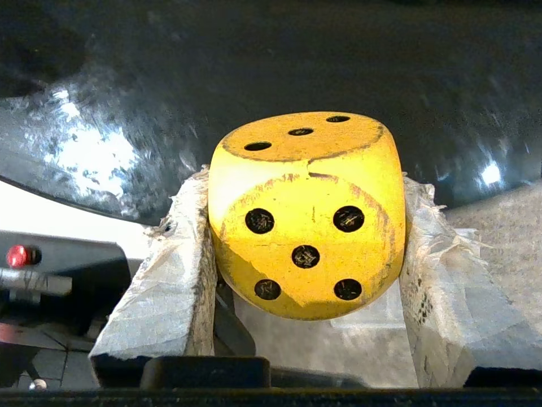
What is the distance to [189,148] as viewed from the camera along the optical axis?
251 millimetres

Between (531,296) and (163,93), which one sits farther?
(531,296)

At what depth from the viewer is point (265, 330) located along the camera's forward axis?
2.262 feet

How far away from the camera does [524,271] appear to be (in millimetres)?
665

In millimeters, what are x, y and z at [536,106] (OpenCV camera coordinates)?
(175, -64, 238)

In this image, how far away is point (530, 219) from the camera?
0.662 meters

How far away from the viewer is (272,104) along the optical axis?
0.810ft

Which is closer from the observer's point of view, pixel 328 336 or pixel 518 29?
pixel 518 29

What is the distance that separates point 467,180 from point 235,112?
0.532ft

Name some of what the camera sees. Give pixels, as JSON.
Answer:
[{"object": "yellow die", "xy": [308, 211]}]

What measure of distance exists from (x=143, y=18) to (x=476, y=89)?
230mm

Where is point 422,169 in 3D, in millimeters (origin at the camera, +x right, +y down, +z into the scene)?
(101, -22, 243)

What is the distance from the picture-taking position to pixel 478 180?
0.788 ft

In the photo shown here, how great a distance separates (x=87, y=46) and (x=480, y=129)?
27.2 cm

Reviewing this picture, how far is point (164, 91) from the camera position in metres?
0.250

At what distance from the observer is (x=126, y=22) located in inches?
9.79

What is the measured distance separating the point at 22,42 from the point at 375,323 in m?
0.655
